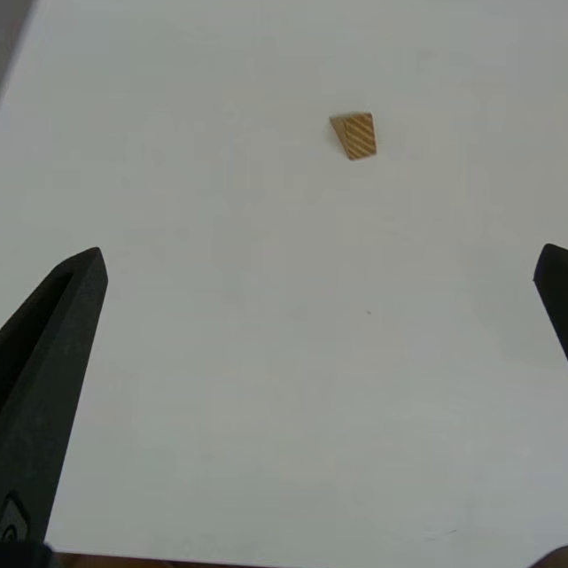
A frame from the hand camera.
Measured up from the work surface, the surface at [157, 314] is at 0 mm.
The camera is 379 mm above the work surface.
